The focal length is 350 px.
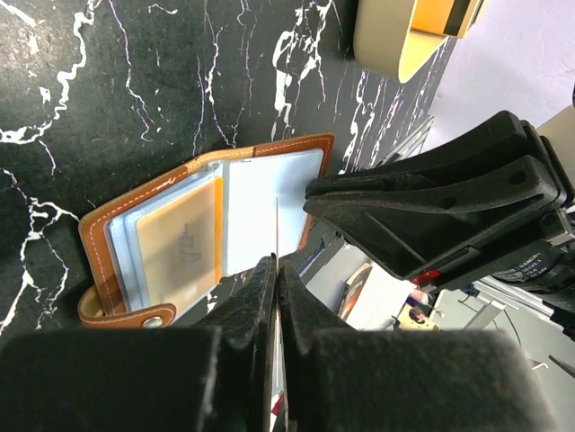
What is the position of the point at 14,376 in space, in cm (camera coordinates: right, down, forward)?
(-2.4, 1.4, 3.1)

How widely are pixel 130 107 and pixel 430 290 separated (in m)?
0.197

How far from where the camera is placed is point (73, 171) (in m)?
0.128

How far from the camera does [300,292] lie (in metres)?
0.102

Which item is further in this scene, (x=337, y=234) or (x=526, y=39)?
(x=526, y=39)

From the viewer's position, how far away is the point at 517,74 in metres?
0.605

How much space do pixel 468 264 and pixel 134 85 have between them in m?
0.197

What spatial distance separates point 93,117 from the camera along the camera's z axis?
0.411 feet

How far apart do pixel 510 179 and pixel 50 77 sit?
192 millimetres

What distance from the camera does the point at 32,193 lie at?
11.9 cm

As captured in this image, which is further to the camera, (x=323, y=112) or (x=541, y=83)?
(x=541, y=83)

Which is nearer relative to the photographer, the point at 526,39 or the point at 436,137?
the point at 526,39

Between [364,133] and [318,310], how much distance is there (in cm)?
34.6

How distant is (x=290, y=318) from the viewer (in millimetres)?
83

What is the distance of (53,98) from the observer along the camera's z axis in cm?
11.1

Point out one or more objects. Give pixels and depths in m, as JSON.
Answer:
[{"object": "card holder", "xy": [100, 225], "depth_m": 0.142}, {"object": "shallow tan tray", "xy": [377, 45], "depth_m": 0.246}, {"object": "orange card", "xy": [175, 238], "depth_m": 0.181}]

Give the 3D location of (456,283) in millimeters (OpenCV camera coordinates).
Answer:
(107, 40, 213)

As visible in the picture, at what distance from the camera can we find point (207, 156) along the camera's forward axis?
0.605ft
